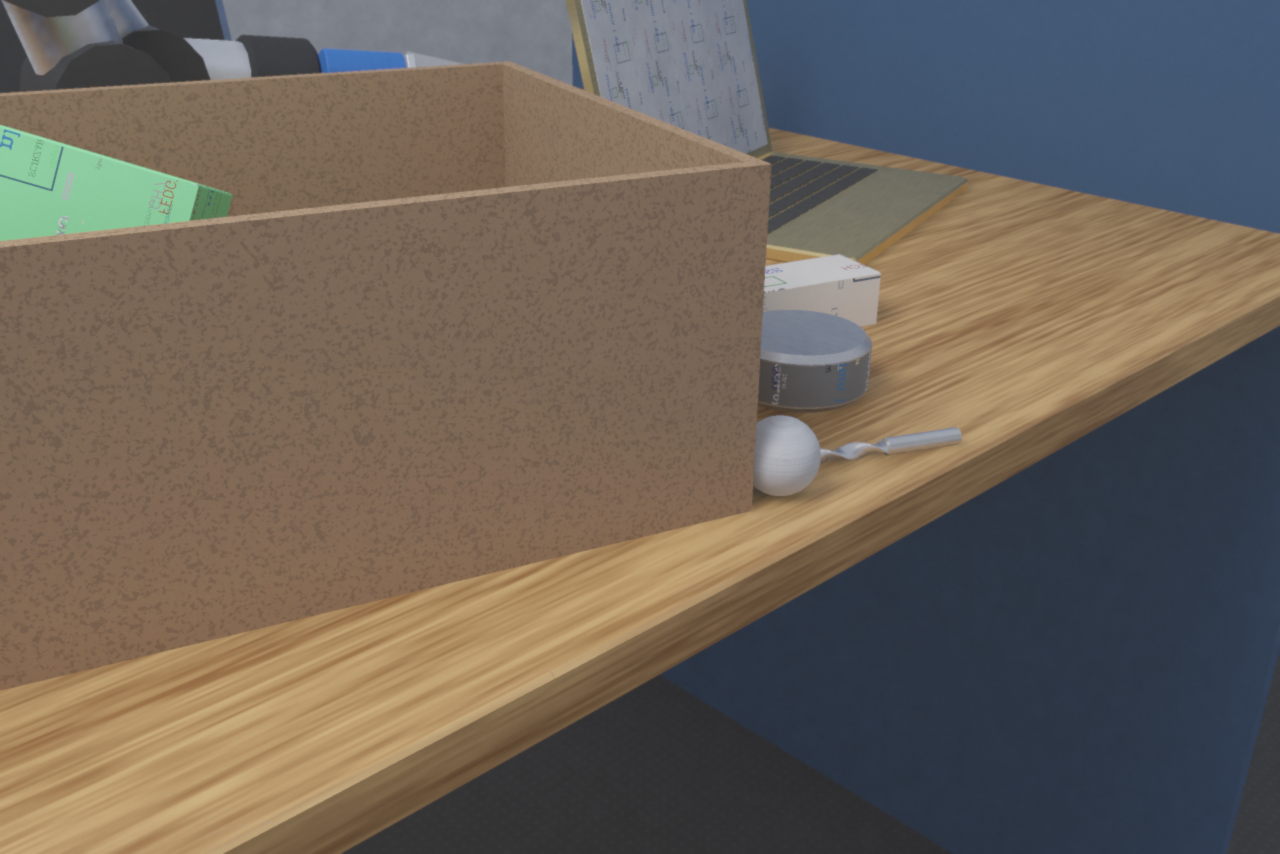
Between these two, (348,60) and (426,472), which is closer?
(426,472)

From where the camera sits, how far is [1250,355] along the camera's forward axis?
1.15m

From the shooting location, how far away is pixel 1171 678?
4.254 feet

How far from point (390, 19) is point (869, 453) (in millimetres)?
3461

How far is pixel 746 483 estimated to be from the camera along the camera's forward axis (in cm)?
62.7

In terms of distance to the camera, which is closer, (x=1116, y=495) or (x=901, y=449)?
(x=901, y=449)

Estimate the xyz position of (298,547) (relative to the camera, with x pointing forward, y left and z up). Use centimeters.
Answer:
(53.0, 13.9, -4.9)

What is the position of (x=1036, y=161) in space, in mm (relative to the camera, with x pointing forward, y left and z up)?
(1246, -378, 253)

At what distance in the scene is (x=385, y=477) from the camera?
0.54 metres

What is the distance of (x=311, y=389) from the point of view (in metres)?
0.51

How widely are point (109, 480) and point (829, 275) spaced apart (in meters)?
0.51

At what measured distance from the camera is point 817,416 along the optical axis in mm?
740

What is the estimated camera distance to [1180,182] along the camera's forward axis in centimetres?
115.2

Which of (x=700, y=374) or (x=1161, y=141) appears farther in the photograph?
(x=1161, y=141)

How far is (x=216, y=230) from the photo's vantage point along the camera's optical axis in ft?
1.53

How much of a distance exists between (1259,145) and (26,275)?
0.99 metres

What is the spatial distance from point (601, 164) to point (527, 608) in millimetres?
262
